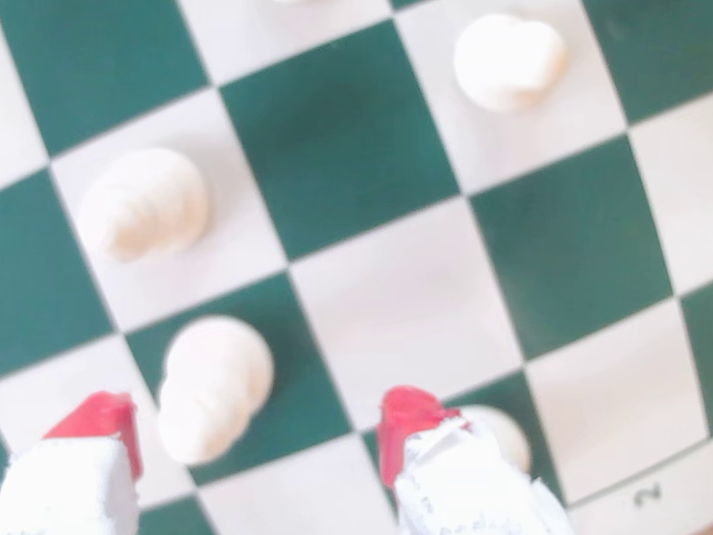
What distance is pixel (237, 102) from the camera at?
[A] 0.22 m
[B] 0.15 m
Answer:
B
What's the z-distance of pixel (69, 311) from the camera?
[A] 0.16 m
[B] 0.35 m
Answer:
A
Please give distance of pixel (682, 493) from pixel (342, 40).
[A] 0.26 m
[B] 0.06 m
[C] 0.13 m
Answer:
C
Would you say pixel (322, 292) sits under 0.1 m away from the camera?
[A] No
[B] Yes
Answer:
A
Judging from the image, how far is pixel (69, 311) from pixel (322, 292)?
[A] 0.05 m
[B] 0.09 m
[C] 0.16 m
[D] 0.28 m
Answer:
A
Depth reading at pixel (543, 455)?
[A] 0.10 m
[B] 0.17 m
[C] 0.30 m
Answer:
B
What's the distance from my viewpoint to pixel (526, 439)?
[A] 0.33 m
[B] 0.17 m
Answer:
B
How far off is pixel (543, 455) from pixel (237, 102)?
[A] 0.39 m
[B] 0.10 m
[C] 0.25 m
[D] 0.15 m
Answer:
B
